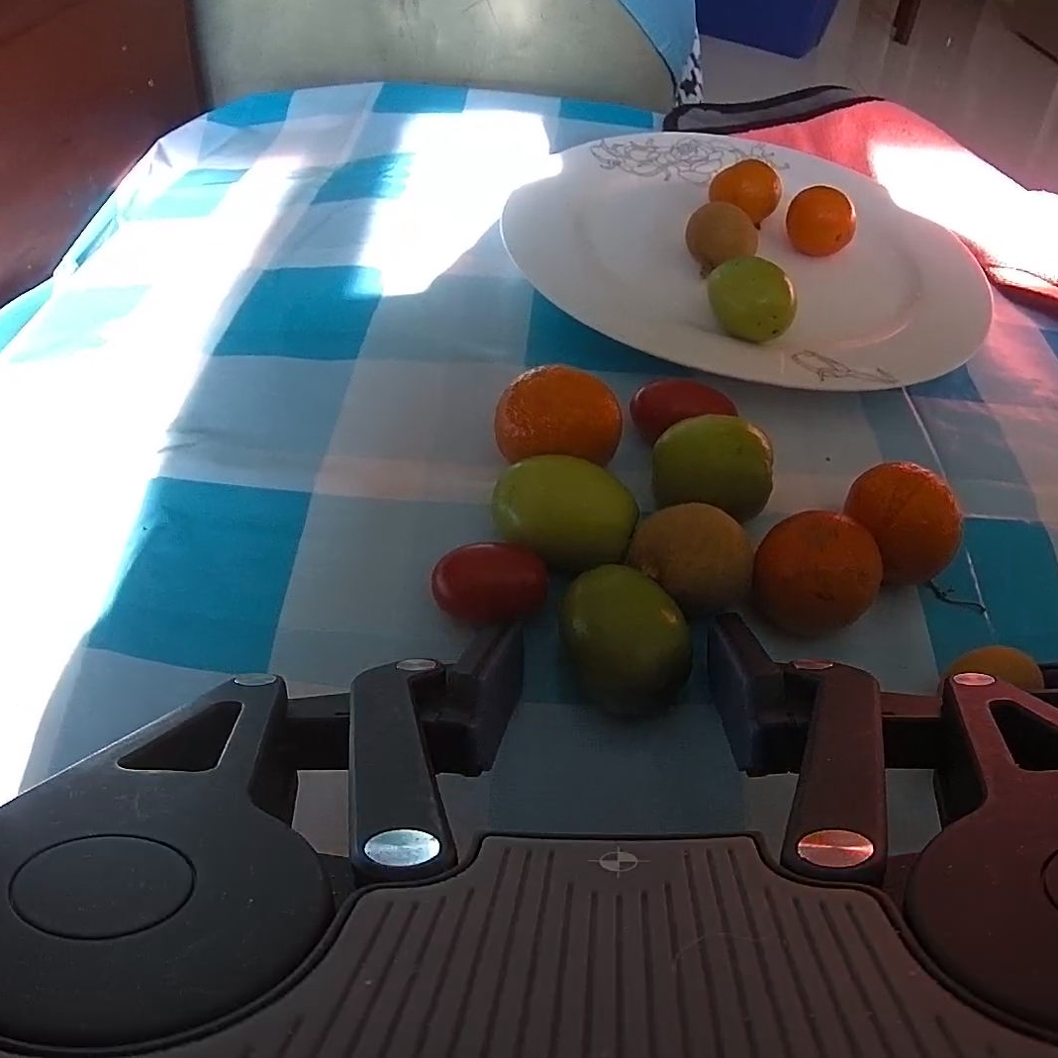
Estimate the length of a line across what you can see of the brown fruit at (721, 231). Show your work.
Physical span ≈ 2.7 cm
Endpoints: (686, 246), (751, 220)
Span in pixels = √((751 - 686)² + (246 - 220)²) = 70 px
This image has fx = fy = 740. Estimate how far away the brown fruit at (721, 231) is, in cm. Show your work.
Distance from the camera = focal length · physical span / span in pixels = 740 · 2.7 / 70 = 28.5 cm
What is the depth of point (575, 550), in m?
0.17
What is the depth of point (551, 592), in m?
0.18
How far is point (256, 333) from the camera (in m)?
0.24
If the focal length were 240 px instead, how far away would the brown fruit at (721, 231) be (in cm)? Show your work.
Distance from the camera = focal length · physical span / span in pixels = 240 · 2.7 / 70 = 9.3 cm
